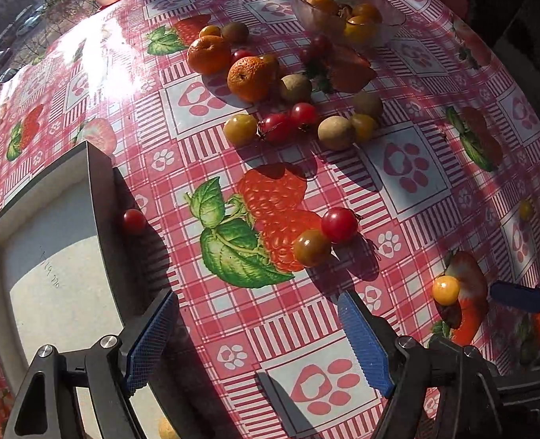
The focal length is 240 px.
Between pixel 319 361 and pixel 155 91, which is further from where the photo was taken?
pixel 155 91

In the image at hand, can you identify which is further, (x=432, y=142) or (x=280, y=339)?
(x=432, y=142)

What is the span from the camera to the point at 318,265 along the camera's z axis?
139 millimetres

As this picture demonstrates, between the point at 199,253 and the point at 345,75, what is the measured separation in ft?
0.63

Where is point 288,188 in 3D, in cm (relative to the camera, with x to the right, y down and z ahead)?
(1.3, -2.1, 16.1)

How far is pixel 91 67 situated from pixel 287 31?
0.779 feet

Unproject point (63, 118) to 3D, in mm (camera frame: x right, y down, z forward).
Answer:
(-228, -116, 182)

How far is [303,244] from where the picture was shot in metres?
0.14

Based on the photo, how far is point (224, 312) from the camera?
0.466 feet

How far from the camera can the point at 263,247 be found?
15.2cm

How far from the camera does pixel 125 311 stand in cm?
11.5

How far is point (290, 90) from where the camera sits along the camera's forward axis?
159 millimetres

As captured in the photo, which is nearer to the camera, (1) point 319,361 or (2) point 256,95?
(1) point 319,361

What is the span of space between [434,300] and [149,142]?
24.9cm

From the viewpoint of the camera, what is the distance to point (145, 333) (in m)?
0.07

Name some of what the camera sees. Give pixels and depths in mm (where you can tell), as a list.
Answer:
- red tomato (338,224): 136 mm
- white tray (96,193): 128 mm
- round tan fruit (169,433)
- glass bowl (306,15)

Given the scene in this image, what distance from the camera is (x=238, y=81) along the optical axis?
0.504ft

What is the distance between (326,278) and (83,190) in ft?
0.64
